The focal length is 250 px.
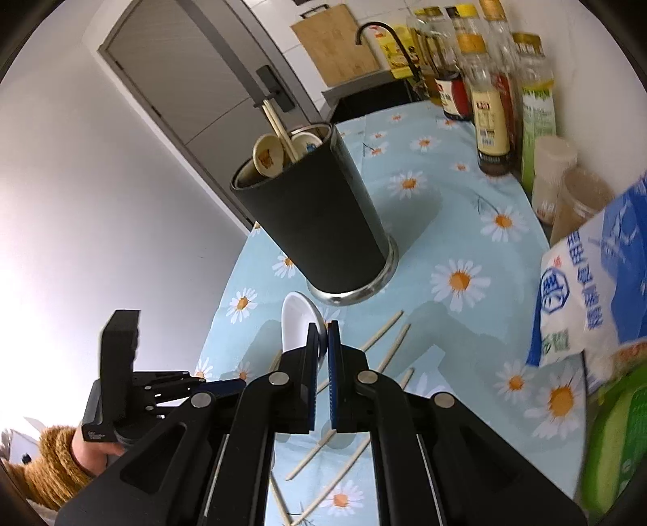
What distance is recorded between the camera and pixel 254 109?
1082 mm

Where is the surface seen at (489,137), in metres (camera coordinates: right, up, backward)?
(0.216, 0.169, -0.232)

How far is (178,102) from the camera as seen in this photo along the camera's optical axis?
1024mm

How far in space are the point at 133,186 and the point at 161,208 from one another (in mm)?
242

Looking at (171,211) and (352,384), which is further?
(171,211)

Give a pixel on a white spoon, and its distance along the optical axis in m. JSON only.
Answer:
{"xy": [297, 323], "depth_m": 0.136}

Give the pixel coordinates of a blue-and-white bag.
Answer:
(586, 304)

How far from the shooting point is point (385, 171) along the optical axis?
1.283 ft

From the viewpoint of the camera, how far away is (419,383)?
186mm

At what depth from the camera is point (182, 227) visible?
4.567 ft

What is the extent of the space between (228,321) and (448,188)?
0.373 meters

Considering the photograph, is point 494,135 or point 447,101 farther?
point 447,101

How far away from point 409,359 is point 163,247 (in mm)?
1479

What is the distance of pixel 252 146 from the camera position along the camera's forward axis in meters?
1.280

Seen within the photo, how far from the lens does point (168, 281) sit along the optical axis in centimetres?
126.2

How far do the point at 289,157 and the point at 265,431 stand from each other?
243 mm

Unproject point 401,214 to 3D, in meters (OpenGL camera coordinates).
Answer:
(0.107, 0.073, -0.315)

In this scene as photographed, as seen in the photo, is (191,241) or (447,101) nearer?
(447,101)

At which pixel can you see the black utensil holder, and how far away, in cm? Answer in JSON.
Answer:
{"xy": [311, 218], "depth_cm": 19.3}

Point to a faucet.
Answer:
(404, 50)

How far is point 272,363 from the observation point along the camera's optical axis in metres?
0.270
